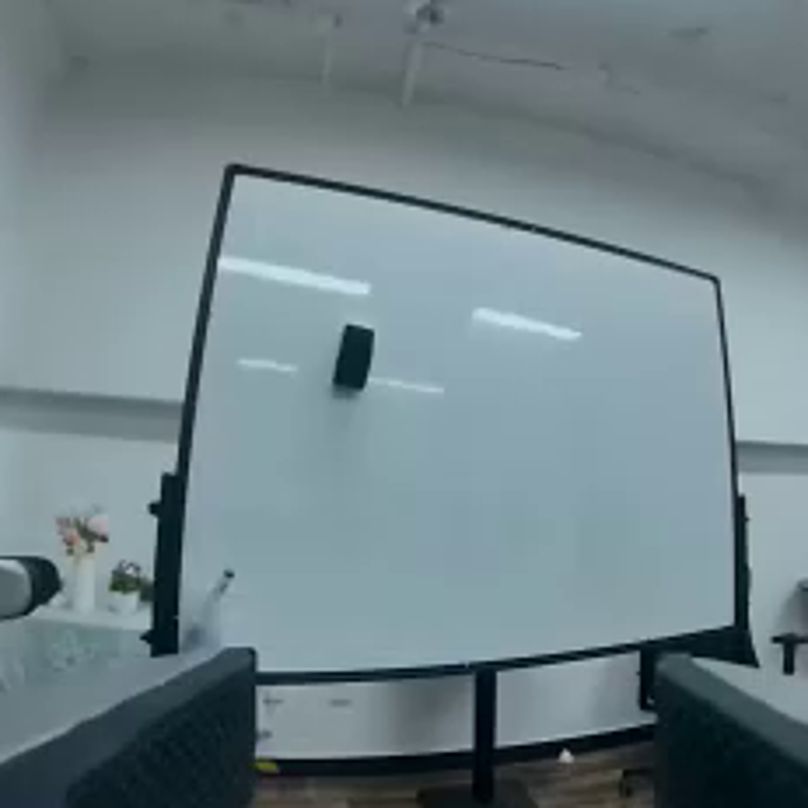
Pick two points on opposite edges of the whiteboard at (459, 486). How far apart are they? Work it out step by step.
True span: about 89.7 cm
Edge pixels: (437, 671), (492, 220)
Span in the image = sqrt((492 - 437)^2 + (671 - 220)^2) = 454 px
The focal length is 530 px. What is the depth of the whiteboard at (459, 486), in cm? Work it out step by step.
Distance from the camera = focal length * true span / span in the image = 530 * 89.7 / 454 = 104.7 cm
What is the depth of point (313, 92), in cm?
234.6
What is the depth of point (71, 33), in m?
1.942
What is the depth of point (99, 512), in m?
1.397
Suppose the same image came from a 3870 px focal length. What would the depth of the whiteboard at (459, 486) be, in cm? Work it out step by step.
Distance from the camera = focal length * true span / span in the image = 3870 * 89.7 / 454 = 764.6 cm
